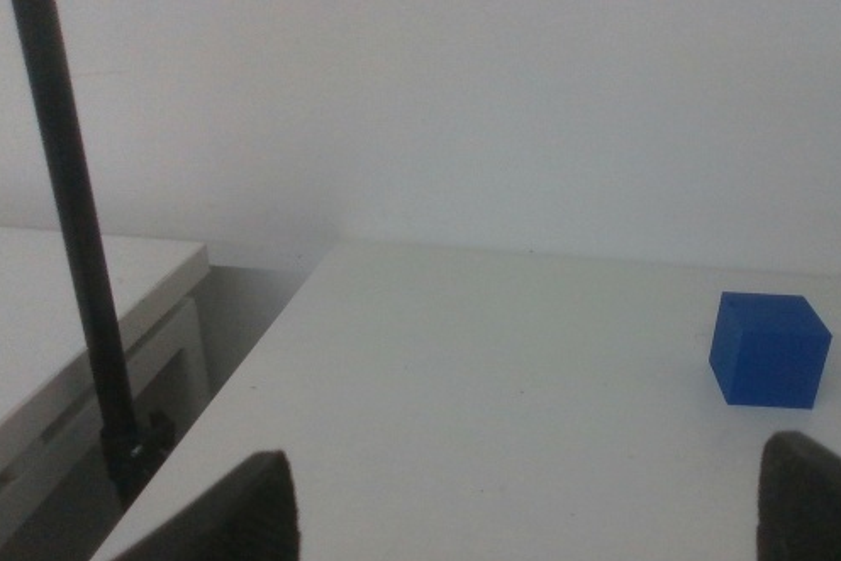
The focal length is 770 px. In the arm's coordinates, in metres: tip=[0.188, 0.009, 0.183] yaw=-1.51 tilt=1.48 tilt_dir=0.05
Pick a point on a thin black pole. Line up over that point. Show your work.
Thin black pole: pixel (78, 251)
Spot straight below the gripper: below the image
Error right in the image: about -0.242 m
Error up in the image: about 0.315 m
Image right, in the arm's axes = (cos(yaw), sin(yaw)) = (cos(-1.51), sin(-1.51)) = (0.061, -0.998)
Image up, in the arm's axes = (-sin(yaw), cos(yaw)) = (0.998, 0.061)
Move = error right * image right + error up * image up = -0.242 * (0.061, -0.998) + 0.315 * (0.998, 0.061) = (0.300, 0.261) m
Target = tip + move = (0.188, 0.009) + (0.300, 0.261) = (0.488, 0.270) m
Length of the move = sqrt(0.300^2 + 0.261^2) = 0.398 m
Lined up before the move (within 0.02 m)? 0.398 >= 0.02, so no
